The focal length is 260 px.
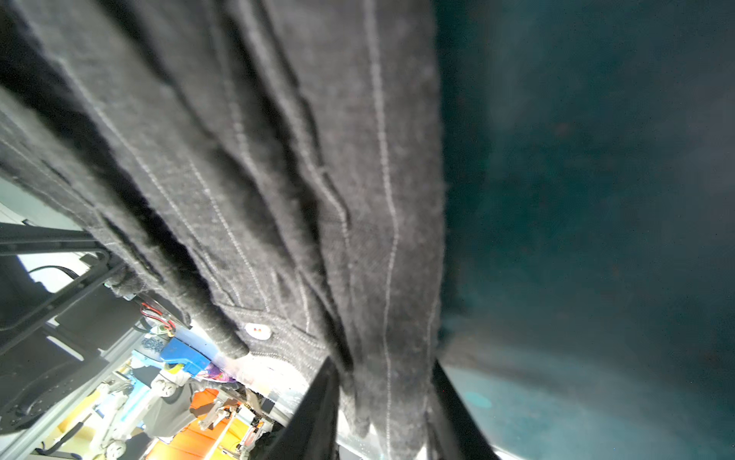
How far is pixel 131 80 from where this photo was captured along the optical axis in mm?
46

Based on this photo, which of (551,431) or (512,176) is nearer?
(512,176)

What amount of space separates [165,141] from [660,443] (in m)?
0.145

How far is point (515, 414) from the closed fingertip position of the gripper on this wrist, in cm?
6.0

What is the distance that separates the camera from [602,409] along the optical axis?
74 mm

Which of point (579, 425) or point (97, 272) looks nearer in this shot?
point (579, 425)

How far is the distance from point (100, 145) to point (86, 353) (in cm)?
36.1

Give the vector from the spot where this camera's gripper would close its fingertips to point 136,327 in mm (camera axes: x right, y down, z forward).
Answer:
(-313, 79, 248)

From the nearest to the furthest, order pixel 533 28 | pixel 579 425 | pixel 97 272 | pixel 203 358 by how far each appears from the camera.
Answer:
pixel 533 28 → pixel 579 425 → pixel 97 272 → pixel 203 358

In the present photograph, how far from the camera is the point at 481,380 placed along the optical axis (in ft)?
0.310

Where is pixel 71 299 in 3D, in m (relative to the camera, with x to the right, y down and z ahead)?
(-0.323, 0.076, 0.275)

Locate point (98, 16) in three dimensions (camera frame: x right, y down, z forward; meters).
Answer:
(-0.045, -0.032, 0.042)

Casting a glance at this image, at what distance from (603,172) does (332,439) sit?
0.095m

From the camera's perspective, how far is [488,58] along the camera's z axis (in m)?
0.036

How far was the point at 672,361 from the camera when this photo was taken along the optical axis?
0.175ft

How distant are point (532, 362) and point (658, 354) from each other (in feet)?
0.090

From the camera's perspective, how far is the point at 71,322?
27.4 cm

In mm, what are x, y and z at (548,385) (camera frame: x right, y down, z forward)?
(54, 46, 78)

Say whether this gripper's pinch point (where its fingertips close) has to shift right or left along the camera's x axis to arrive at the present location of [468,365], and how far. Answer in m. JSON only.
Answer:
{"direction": "right", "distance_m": 0.035}

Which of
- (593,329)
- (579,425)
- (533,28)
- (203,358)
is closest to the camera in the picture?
(533,28)

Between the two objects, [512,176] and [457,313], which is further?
[457,313]

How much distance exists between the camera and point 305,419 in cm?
7.1

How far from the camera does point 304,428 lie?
6.8 cm

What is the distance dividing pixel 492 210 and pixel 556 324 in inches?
1.36

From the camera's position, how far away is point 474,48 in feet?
0.117

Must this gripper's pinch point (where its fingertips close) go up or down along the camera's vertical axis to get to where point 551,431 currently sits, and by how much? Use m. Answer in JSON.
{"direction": "down", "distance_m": 0.022}

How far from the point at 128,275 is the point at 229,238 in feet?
1.102
